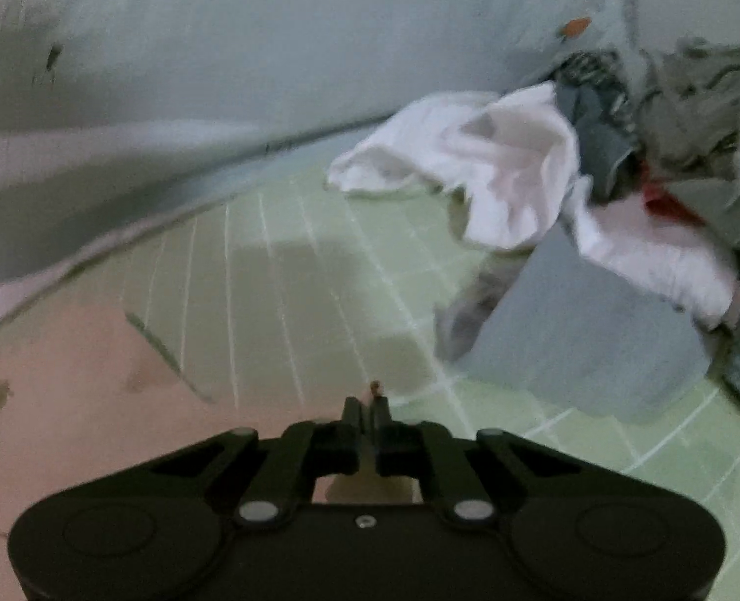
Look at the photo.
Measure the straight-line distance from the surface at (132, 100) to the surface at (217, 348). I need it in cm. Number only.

26.5

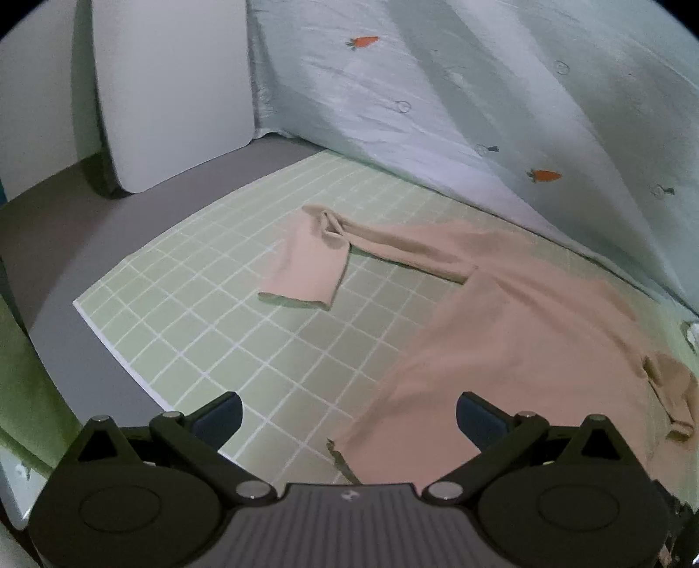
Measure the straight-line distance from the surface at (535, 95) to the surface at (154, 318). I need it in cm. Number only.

69.6

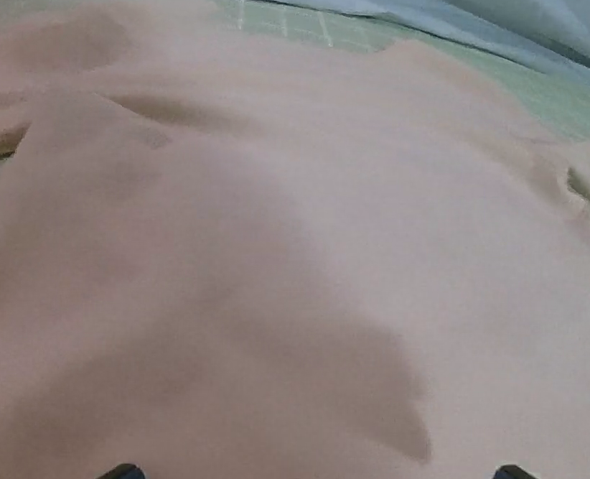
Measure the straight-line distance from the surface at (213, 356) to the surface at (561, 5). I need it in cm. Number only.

57.2

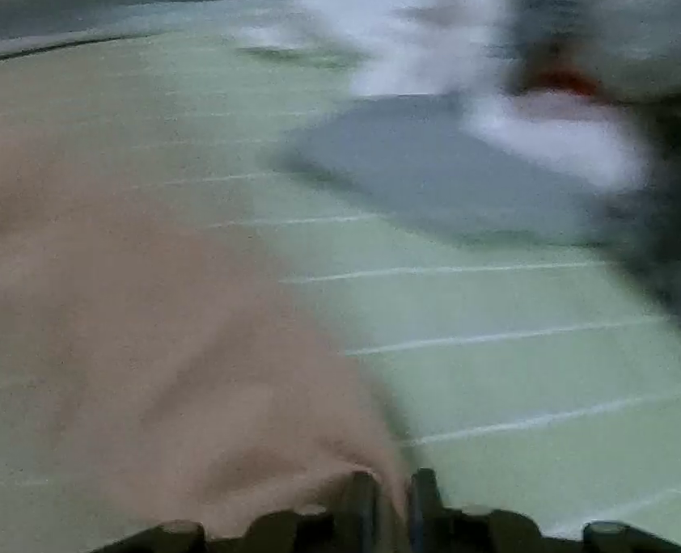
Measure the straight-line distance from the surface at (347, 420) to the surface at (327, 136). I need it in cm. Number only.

20.5

